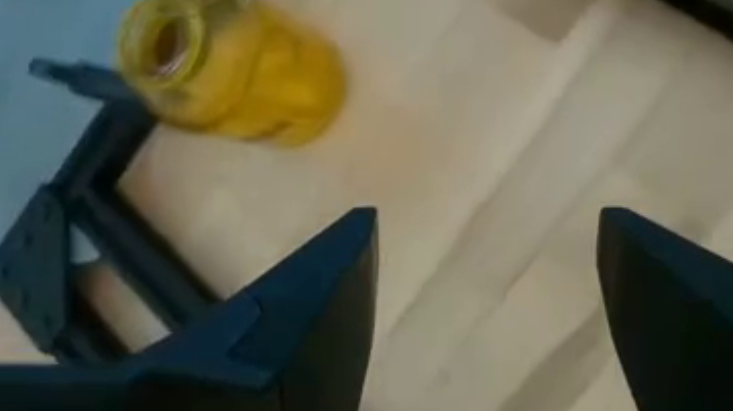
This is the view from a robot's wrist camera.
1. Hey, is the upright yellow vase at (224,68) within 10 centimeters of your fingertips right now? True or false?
false
